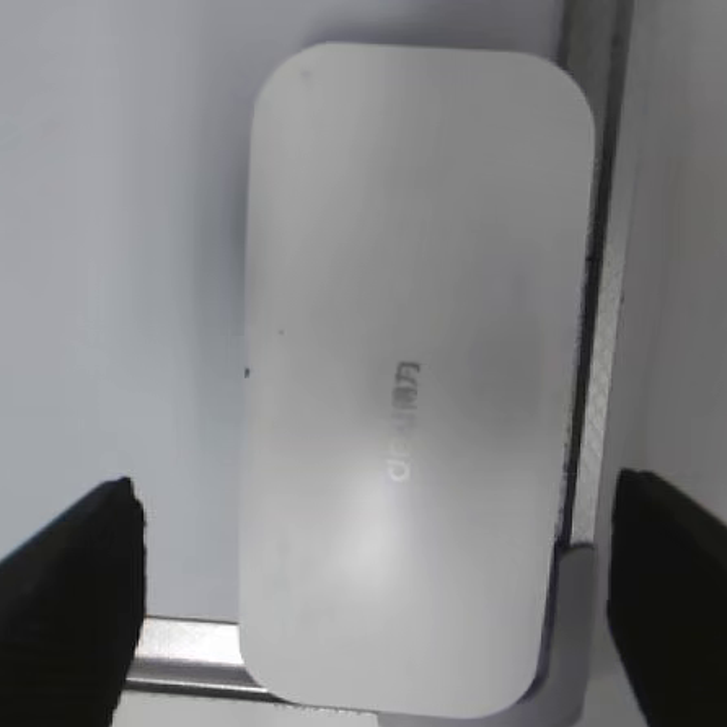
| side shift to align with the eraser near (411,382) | Right: 0.3 inches. |
